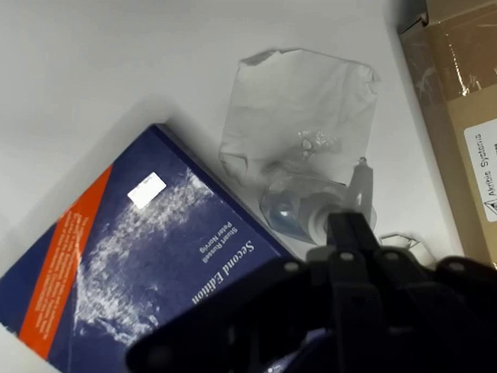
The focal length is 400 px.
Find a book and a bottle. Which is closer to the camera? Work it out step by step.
Book: pixel (155, 239), depth ~ 27.5 cm
Bottle: pixel (294, 211), depth ~ 24.3 cm
Depths: 24.3 < 27.5
Answer: bottle
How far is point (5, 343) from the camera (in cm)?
32.4
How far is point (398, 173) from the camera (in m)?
0.346
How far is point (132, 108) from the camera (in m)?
0.311
